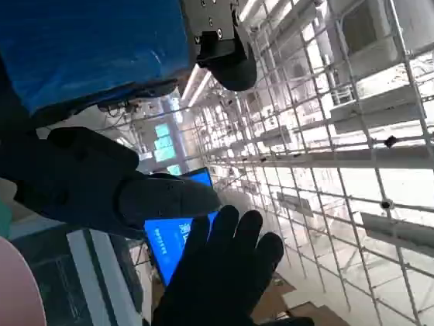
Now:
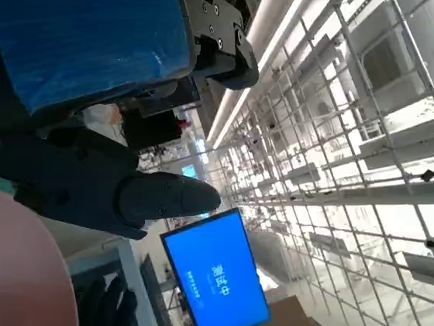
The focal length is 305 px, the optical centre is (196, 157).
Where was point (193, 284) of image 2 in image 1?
[160, 241]
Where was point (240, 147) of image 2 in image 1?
[215, 107]
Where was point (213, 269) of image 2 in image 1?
[181, 227]
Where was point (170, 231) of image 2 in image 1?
hidden
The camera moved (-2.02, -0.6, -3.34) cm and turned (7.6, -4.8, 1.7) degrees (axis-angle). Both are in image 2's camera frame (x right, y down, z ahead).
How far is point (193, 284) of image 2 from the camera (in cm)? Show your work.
Same point in image 1: (160, 241)
Lens distortion: small
Corrected for the turn = (160, 241) rotated by (-7.6, 4.8, -1.7) degrees = (188, 286)
Shift in x = 188 - 193 = -5 px, too small to triangulate
Estimated depth: about 130.4 cm
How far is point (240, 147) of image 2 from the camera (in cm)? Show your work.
Same point in image 1: (215, 107)
Lens distortion: small
Corrected for the turn = (215, 107) rotated by (-7.6, 4.8, -1.7) degrees = (240, 147)
Shift in x = 240 - 240 = 0 px, too small to triangulate
Estimated depth: about 634.1 cm
